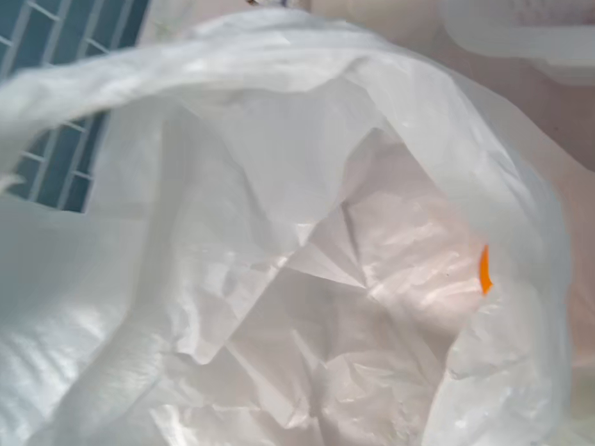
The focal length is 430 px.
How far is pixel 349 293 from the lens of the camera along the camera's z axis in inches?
12.35

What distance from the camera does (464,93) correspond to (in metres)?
0.120

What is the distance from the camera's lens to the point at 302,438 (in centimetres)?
28.9

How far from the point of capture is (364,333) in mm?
303

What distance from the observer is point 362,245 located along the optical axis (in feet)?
1.010

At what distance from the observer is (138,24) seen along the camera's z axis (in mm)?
742

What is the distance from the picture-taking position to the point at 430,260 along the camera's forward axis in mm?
283

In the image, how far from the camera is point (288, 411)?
0.292 m

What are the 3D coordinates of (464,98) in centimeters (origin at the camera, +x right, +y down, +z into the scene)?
(4.7, -3.2, 12.0)

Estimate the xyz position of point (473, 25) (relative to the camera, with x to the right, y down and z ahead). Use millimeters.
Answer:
(87, -91, 212)

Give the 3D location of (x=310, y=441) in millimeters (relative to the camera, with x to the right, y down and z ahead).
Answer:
(9, 139, 289)

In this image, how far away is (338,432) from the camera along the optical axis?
0.292 m
